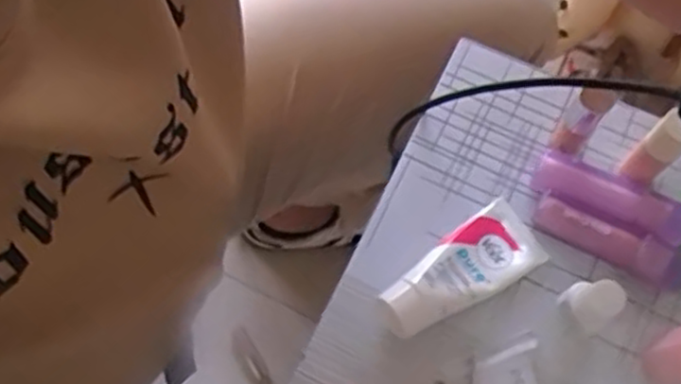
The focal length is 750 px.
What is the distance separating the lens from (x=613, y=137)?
44.7 cm

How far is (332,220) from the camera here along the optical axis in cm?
89.2

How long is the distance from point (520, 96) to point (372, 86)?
0.130 meters

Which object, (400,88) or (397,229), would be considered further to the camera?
(400,88)

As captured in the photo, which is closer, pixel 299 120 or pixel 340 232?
pixel 299 120

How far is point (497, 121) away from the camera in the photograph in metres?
0.456

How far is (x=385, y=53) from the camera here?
0.546 m

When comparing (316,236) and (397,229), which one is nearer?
(397,229)

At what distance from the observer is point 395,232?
436 millimetres

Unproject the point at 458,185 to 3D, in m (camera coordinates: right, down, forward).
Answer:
(0.070, -0.004, 0.444)

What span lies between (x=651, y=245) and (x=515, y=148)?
9.5 centimetres

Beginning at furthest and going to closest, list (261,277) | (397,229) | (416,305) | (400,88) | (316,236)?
(261,277), (316,236), (400,88), (397,229), (416,305)

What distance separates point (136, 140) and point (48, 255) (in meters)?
0.063

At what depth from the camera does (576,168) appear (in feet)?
1.390

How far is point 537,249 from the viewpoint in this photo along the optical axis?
1.401 feet

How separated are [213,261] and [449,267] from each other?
6.69 inches

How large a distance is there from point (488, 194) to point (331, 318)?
0.117 m

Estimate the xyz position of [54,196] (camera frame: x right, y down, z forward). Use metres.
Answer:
(-0.113, 0.002, 0.297)

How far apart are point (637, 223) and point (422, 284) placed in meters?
0.127

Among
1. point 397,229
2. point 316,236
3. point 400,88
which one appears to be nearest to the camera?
point 397,229

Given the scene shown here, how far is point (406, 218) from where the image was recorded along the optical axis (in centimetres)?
43.8

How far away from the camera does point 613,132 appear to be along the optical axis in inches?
17.61

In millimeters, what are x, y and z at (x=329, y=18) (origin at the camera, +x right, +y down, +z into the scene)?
(-8, -125, 540)
